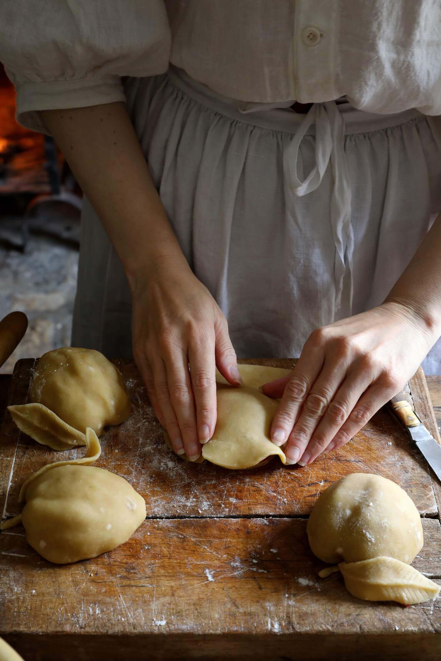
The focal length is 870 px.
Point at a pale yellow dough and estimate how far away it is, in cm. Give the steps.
Pixel: (243, 420)
Opposite edges: (229, 466), (260, 366)
Apparent span = sqrt((260 - 229)^2 + (466 - 366)^2) = 105 px
Actual span ≈ 8.5 cm
Depth = focal length * actual span / apparent span = 870 * 8.5 / 105 = 70.4 cm
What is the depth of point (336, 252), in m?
0.795
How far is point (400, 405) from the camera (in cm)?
74.0
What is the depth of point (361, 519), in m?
0.633
